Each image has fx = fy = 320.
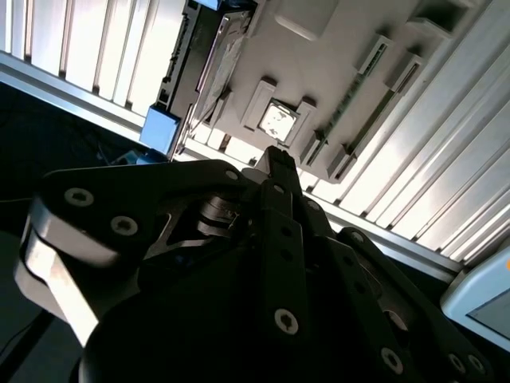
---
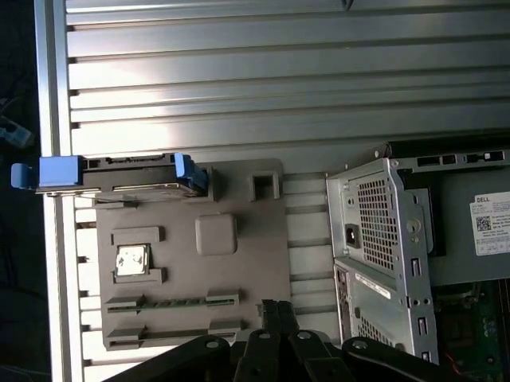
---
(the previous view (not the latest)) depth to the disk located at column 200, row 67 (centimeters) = 18.4
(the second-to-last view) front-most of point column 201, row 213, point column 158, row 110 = point column 201, row 213
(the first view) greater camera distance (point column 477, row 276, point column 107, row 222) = point column 477, row 276
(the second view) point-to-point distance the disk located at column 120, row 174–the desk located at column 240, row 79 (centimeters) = 21.8
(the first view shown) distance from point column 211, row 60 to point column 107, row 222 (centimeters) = 14.3
